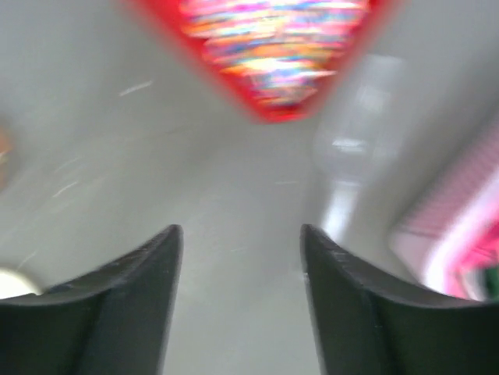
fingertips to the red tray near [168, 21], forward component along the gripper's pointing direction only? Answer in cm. 20.3
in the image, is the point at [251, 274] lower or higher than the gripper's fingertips lower
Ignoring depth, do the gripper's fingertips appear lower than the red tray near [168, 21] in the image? yes
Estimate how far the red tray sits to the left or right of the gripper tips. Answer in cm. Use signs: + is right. -6.6
